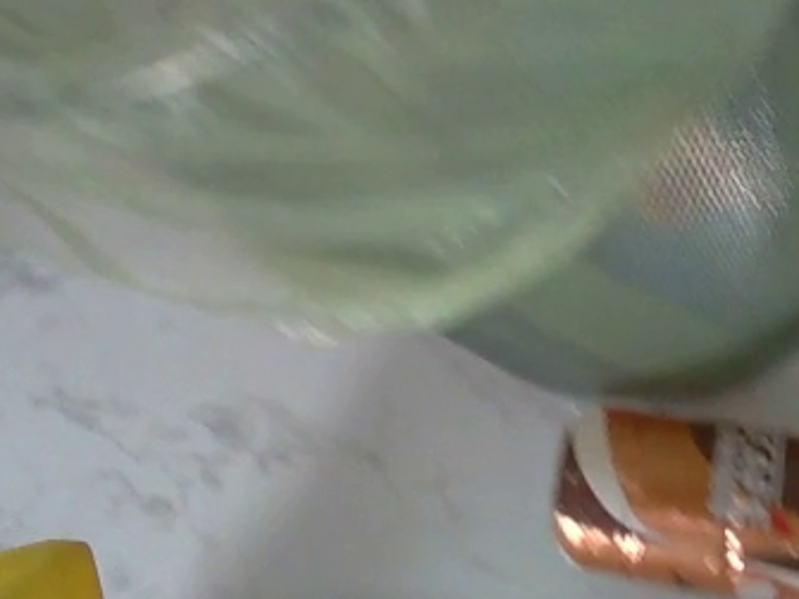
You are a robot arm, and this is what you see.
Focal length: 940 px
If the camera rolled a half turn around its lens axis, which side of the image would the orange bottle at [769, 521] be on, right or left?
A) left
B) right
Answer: A
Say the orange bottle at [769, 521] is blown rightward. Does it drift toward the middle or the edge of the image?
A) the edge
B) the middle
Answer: A
